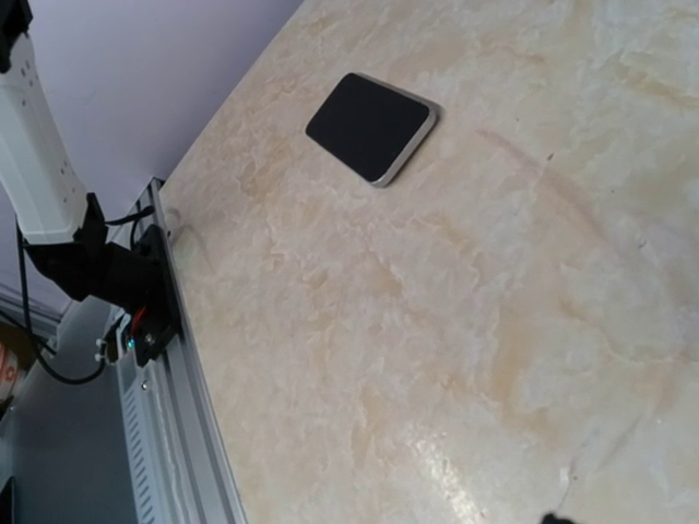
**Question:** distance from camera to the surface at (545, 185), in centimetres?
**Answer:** 30.5 centimetres

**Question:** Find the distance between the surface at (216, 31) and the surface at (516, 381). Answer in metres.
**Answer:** 0.604 metres

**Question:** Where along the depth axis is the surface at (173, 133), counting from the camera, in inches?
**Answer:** 29.4 inches

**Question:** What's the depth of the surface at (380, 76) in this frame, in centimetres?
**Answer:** 46.7 centimetres

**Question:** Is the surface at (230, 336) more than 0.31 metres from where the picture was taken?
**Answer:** Yes

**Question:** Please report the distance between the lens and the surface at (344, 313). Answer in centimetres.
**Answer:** 37.8 centimetres

